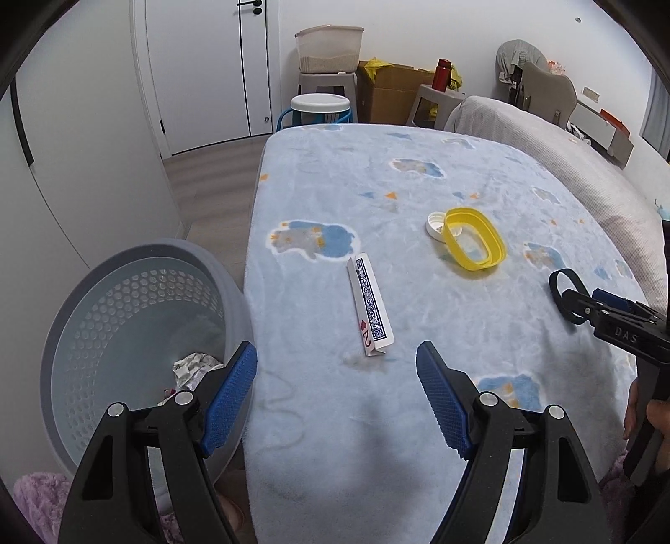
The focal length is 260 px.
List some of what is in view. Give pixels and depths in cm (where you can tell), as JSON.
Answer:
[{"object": "blue blanket", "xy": [335, 175], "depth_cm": 32.6}, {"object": "cardboard box", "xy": [393, 90], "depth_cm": 109.5}, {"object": "red bottle", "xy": [443, 74]}, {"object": "white cap", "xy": [435, 223], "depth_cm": 25.8}, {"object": "folded playing card", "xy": [369, 311], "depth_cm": 18.7}, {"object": "plastic tub", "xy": [329, 47]}]

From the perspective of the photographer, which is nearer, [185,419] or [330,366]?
[185,419]

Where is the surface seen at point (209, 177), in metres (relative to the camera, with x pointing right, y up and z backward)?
(-0.694, 0.594, -1.197)

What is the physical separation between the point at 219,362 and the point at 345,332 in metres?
0.30

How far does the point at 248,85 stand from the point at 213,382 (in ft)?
5.85

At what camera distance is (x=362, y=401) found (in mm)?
158

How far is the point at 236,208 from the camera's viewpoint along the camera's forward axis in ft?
3.34

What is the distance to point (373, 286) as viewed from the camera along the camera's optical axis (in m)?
0.20

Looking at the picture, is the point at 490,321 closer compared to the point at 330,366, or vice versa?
the point at 330,366

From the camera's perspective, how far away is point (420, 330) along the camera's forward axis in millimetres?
191

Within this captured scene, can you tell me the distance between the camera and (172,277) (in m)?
0.25

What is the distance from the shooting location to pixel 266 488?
0.389ft

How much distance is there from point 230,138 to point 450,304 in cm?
184.1

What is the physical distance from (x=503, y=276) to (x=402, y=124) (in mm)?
1440

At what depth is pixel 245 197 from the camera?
3.500ft

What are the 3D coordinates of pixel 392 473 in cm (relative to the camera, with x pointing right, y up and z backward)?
(3.5, -11.8, -12.8)

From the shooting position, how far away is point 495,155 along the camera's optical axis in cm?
45.1

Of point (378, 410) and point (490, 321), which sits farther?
point (490, 321)
